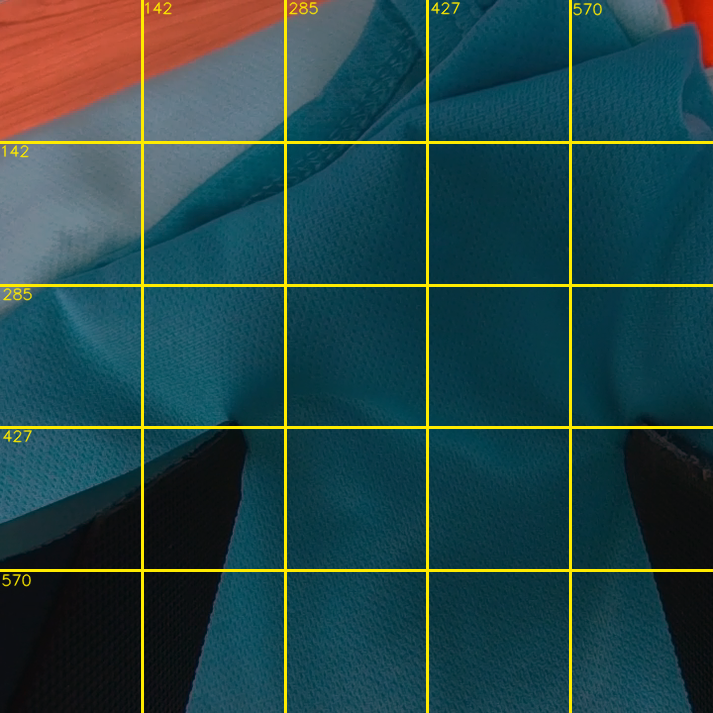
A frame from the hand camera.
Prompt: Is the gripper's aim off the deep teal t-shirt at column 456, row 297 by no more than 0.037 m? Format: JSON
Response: {"result": true}

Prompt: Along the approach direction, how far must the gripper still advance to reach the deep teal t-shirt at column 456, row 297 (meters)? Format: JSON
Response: {"result_m": 0.018}

